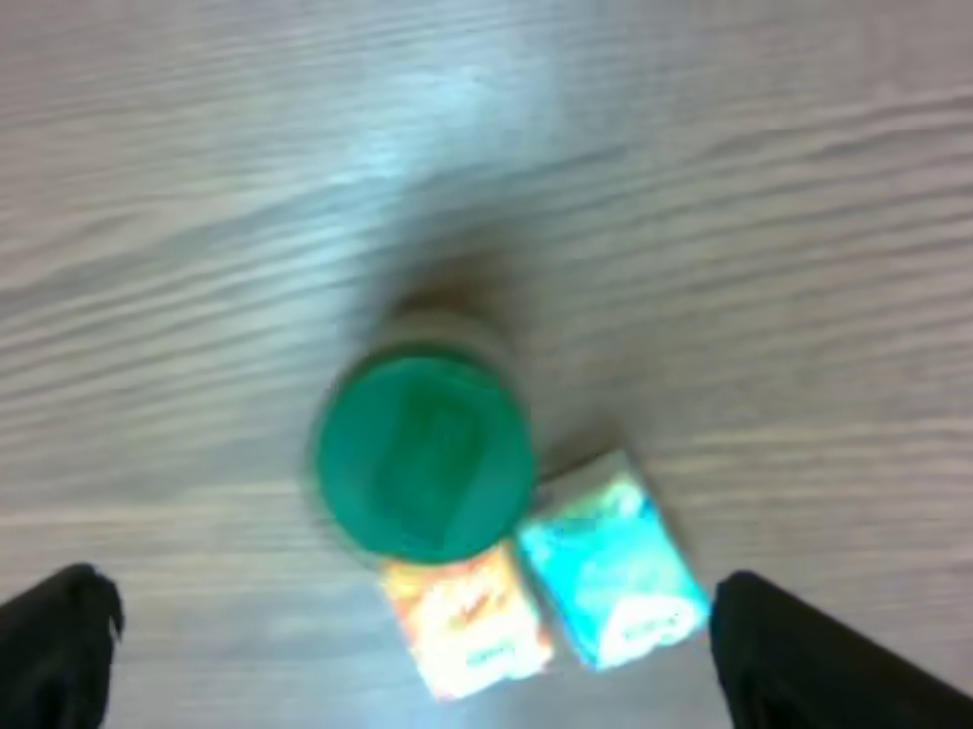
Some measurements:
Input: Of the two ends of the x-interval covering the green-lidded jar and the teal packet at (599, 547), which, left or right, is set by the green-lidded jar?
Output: Left
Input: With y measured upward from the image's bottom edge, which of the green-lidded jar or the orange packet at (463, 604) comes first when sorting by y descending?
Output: The green-lidded jar
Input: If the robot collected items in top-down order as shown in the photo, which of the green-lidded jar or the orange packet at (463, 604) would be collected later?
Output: The orange packet
